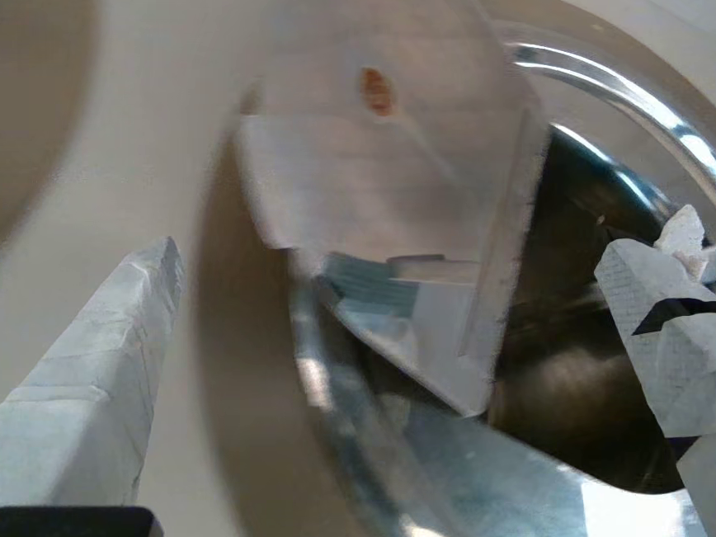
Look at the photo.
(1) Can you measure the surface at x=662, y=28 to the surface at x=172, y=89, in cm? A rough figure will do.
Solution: About 26cm.
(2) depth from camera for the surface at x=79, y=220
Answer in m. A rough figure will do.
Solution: About 0.15m.
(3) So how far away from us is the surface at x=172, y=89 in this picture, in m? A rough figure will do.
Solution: About 0.17m.
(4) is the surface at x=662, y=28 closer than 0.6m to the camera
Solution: Yep.
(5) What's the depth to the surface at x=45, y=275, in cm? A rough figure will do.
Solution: About 14cm.
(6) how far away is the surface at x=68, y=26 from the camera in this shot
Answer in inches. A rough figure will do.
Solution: About 6in.
